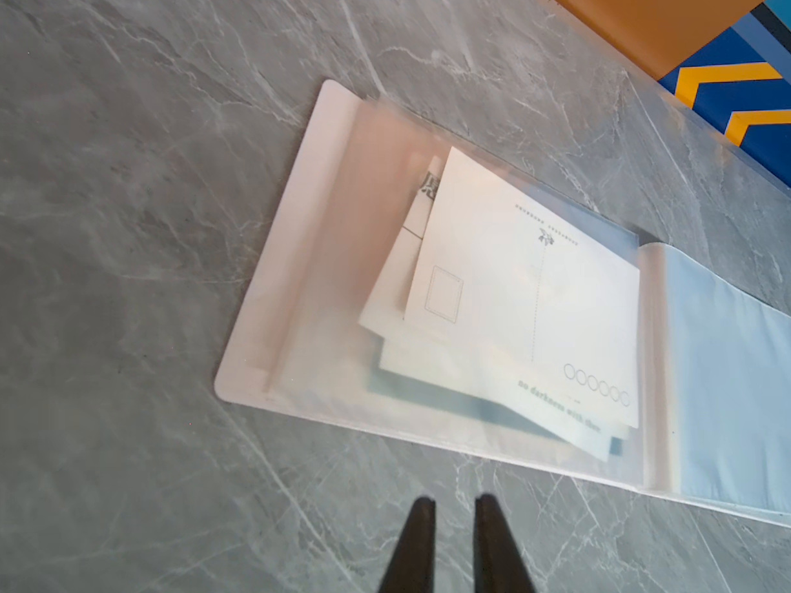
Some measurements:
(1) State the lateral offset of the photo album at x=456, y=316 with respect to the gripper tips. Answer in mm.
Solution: left by 1 millimeter
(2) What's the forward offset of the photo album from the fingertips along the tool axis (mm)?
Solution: about 104 millimeters
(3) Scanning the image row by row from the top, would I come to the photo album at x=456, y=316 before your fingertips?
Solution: yes
